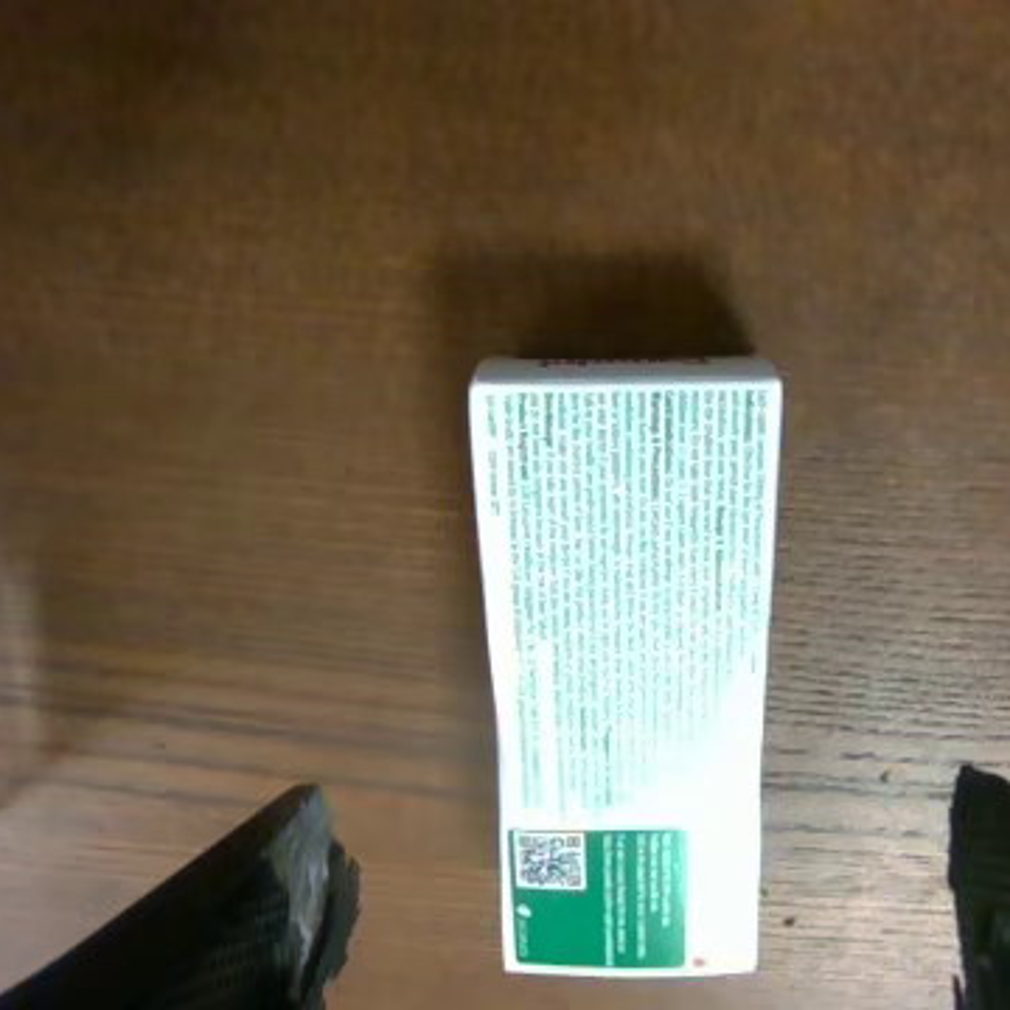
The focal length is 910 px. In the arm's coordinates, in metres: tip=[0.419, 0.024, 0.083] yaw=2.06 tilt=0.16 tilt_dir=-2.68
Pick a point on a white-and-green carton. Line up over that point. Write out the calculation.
White-and-green carton: at (624, 447)
Going straight down, the gripper lands at: (605, 601)
Gap right in the image ≈ 0.003 m
Gap up in the image ≈ 0.028 m
Image right, in the arm's axes = (cos(yaw), sin(yaw)) = (cos(2.06), sin(2.06)) = (-0.470, 0.883)
Image up, in the arm's axes = (-sin(yaw), cos(yaw)) = (-0.883, -0.470)
Move = gap right * image right + gap up * image up = 0.003 * (-0.470, 0.883) + 0.028 * (-0.883, -0.470) = (-0.026, -0.011) m
Target = tip + move = (0.419, 0.024) + (-0.026, -0.011) = (0.393, 0.013) m
Distance to move = sqrt((-0.026)^2 + (-0.011)^2) = 0.028 m
Lined up to begin with (within 0.02 m)? 0.028 >= 0.02, so no
